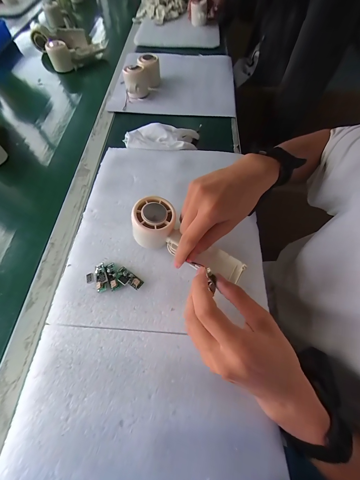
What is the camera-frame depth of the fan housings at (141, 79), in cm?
51.1
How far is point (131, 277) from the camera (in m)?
0.251
